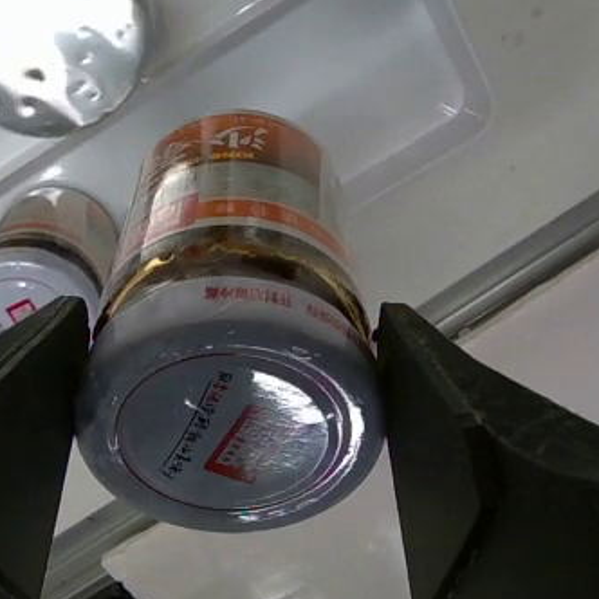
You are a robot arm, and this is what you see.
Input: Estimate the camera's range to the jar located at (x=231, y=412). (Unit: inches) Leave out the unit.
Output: 5.1
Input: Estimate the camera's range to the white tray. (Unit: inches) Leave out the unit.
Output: 13.8
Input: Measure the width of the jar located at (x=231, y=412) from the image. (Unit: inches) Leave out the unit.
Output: 2.0
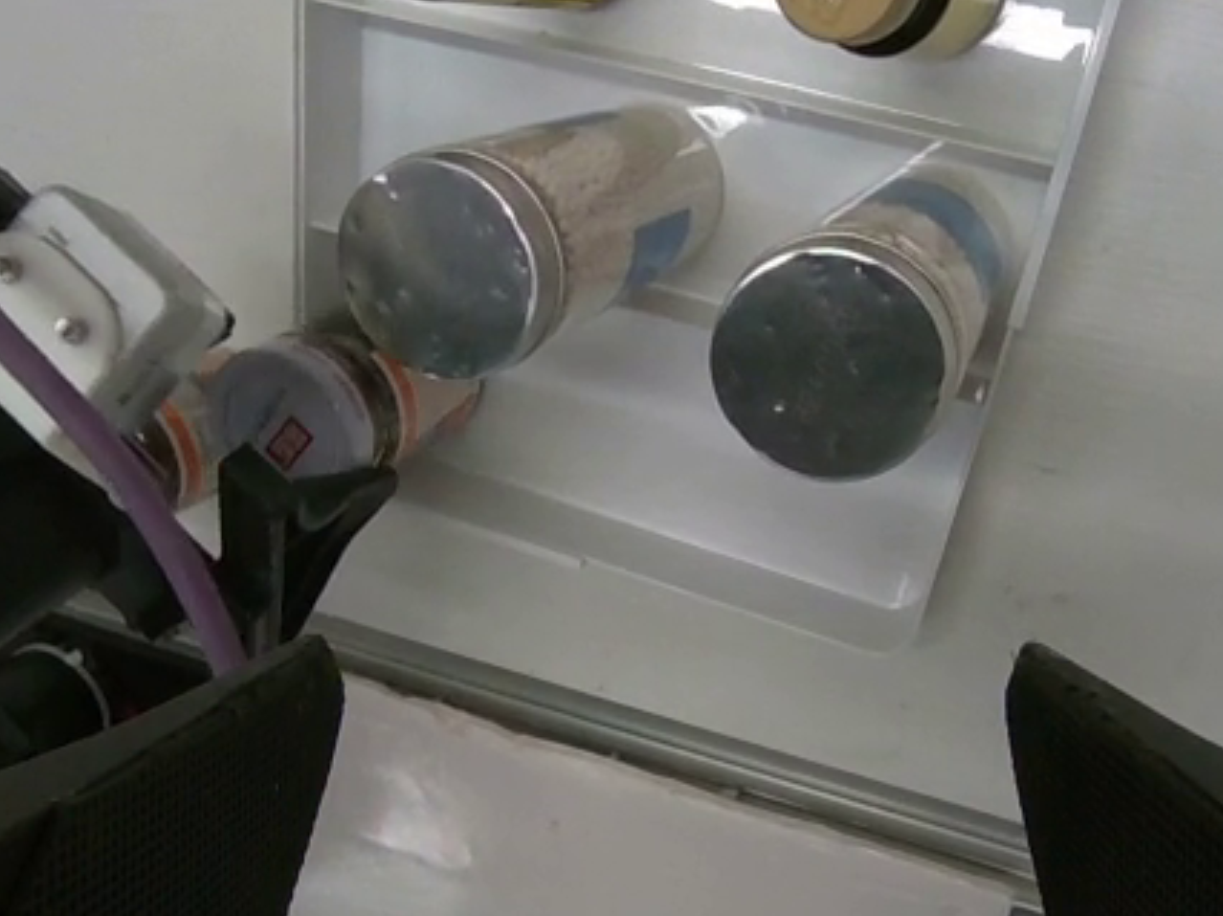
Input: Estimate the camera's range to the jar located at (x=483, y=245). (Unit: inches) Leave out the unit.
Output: 10.8
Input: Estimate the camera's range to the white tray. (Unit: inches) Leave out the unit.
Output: 18.3
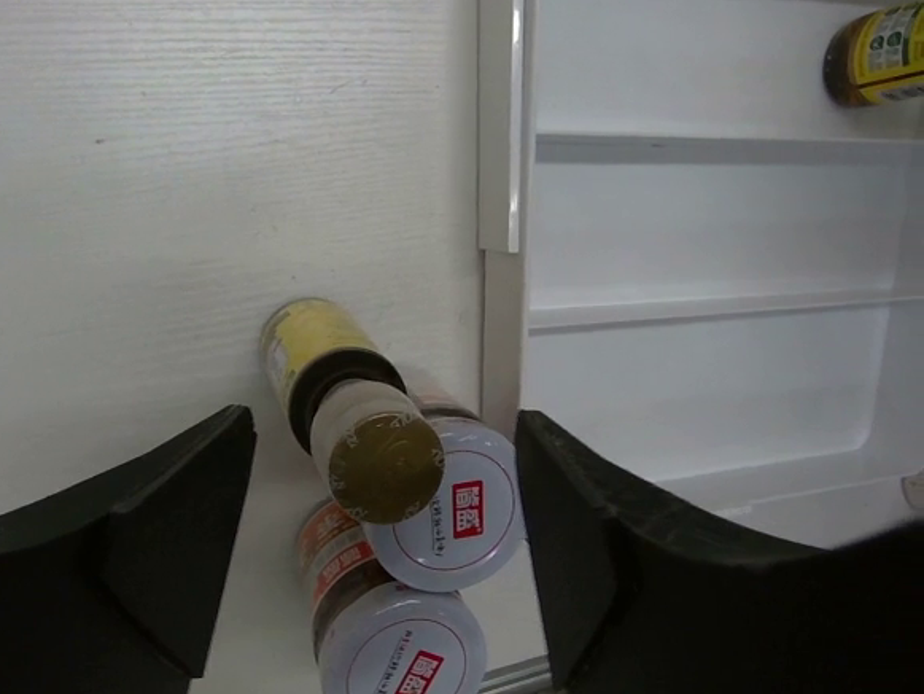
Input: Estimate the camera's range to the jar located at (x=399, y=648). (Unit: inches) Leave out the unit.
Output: 8.6
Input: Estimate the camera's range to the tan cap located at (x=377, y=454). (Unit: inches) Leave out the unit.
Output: 5.5
